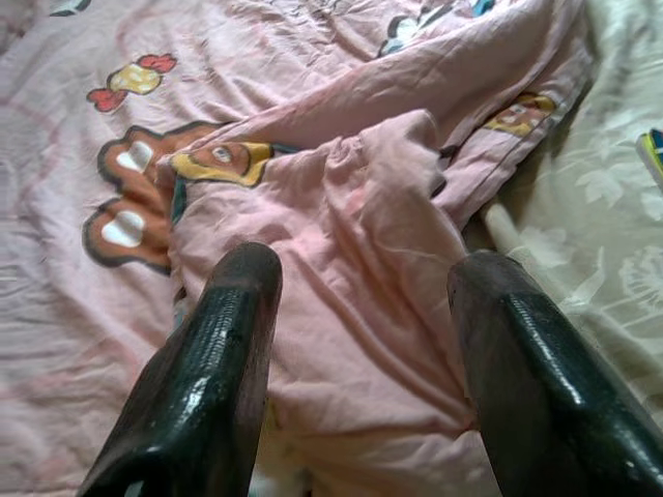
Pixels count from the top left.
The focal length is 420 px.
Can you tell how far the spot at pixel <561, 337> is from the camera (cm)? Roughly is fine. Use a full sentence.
The estimated depth of the spot at pixel <561, 337> from the camera is 6 centimeters.
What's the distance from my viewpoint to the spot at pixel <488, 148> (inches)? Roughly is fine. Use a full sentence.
Looking through the camera, the spot at pixel <488, 148> is about 13 inches away.
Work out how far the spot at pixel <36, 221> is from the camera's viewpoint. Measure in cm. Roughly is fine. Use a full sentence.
The spot at pixel <36, 221> is at a depth of 38 centimeters.
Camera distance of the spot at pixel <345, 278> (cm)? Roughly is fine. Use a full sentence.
Measured from the camera, the spot at pixel <345, 278> is 25 centimeters away.
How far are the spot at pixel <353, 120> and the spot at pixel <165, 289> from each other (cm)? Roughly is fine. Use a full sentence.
A straight line from the spot at pixel <353, 120> to the spot at pixel <165, 289> would be 20 centimeters long.
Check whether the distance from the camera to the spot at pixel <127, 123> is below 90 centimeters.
yes
